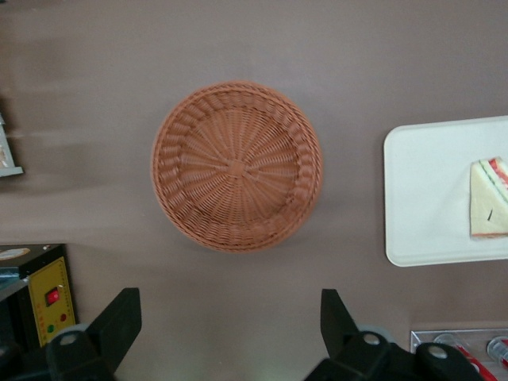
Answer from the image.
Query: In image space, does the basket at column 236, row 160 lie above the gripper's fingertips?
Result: Yes.
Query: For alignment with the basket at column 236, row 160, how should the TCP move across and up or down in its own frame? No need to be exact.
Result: Left 0.02 m, up 0.05 m.
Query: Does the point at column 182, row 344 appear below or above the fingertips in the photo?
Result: Below.
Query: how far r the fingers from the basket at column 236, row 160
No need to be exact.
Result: Approximately 0.42 m.
